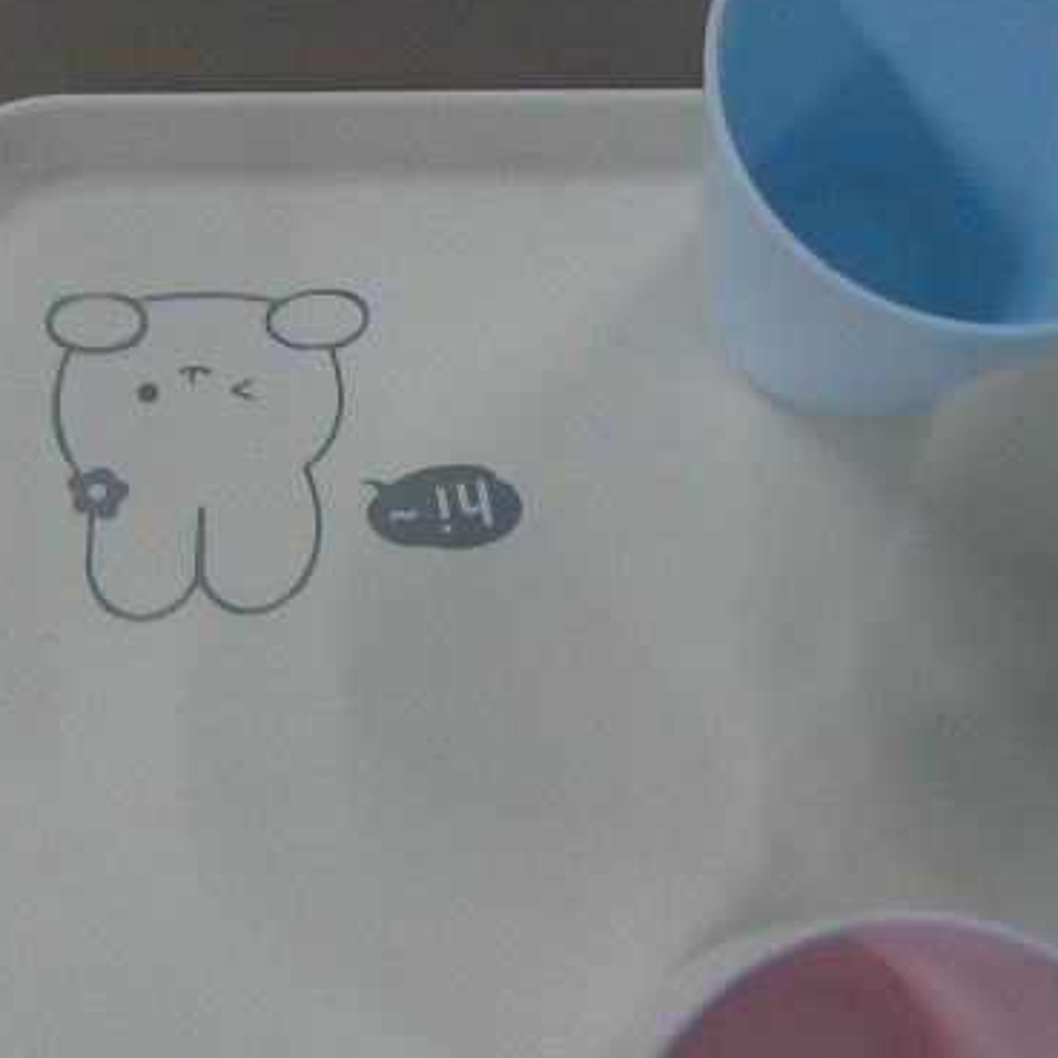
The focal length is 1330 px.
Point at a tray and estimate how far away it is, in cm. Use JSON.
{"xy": [302, 764], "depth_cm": 23.7}
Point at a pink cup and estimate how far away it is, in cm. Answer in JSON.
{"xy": [870, 1033], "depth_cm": 23.0}
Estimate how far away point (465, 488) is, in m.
0.249
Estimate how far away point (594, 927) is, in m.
0.233
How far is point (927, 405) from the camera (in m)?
0.257
